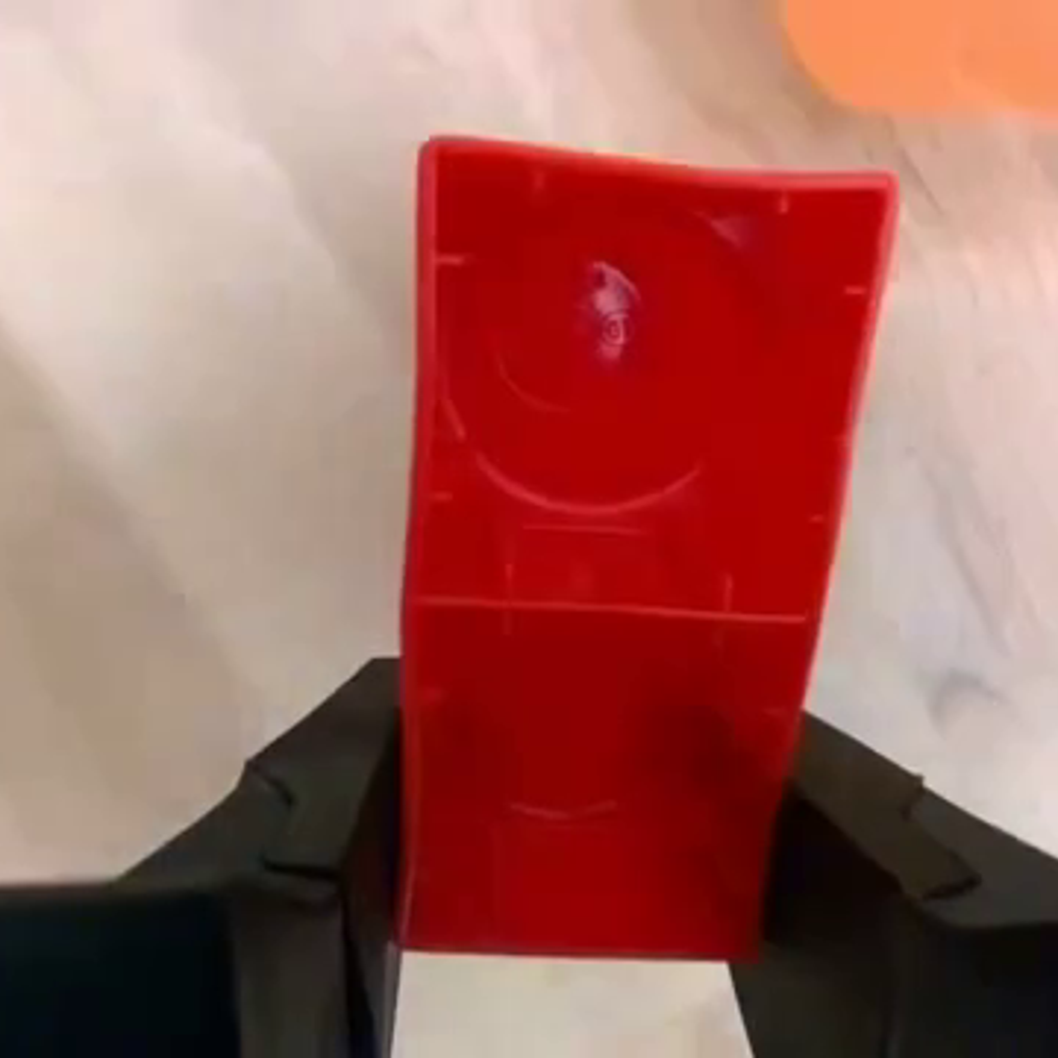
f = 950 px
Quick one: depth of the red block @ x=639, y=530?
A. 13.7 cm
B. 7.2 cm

B.

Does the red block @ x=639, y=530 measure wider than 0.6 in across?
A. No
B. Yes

B.

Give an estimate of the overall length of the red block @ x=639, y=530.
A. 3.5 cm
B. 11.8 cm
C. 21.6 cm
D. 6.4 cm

D.

